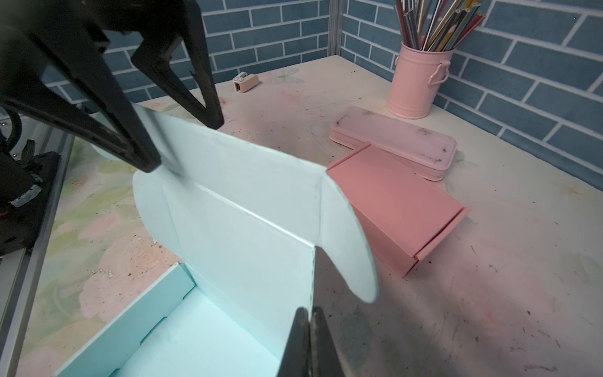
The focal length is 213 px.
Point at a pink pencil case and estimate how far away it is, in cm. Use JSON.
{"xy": [391, 143], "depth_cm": 34.5}
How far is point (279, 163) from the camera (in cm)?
8.8
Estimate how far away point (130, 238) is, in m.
0.277
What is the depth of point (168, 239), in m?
0.194
